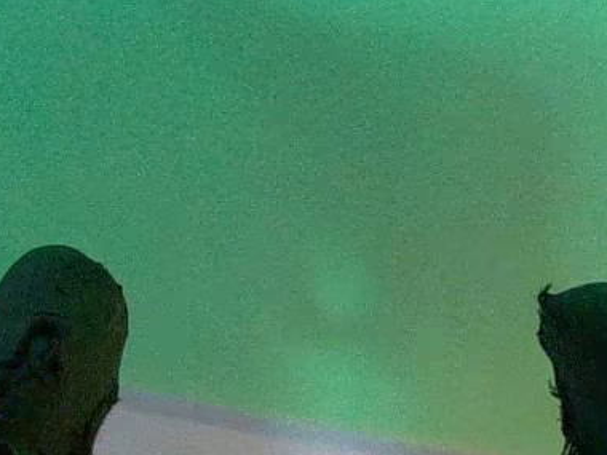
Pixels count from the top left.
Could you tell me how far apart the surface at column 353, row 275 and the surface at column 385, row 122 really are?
Approx. 6.3 cm.
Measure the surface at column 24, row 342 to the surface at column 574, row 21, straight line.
Approx. 16.9 cm.
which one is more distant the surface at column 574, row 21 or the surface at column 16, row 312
The surface at column 574, row 21.
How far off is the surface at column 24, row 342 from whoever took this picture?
Approx. 7.0 cm.
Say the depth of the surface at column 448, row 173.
Approx. 21.2 cm.
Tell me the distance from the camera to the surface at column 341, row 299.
Approx. 24.9 cm.
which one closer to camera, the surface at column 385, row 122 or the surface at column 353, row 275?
The surface at column 385, row 122.
